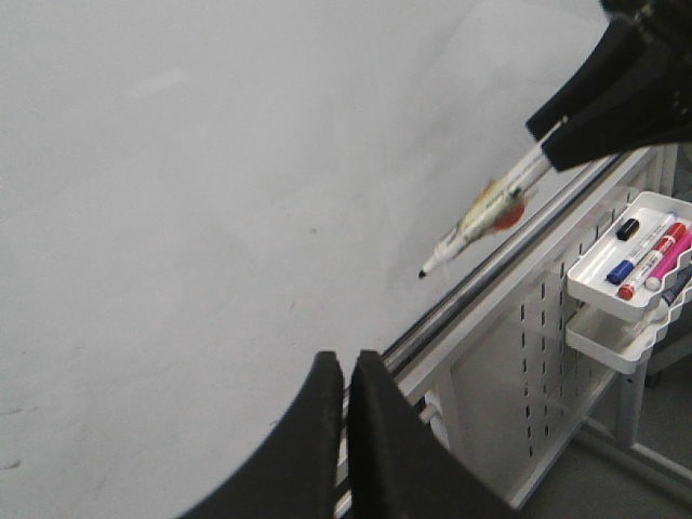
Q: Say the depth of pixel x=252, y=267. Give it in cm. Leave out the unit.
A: 28.0
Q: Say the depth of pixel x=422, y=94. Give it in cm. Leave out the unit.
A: 33.2
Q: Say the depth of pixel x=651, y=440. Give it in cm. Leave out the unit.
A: 104.8
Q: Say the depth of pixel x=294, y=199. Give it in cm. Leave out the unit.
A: 28.7
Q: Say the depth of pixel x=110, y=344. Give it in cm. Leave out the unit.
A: 24.0
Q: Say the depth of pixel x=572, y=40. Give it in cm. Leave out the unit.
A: 43.6
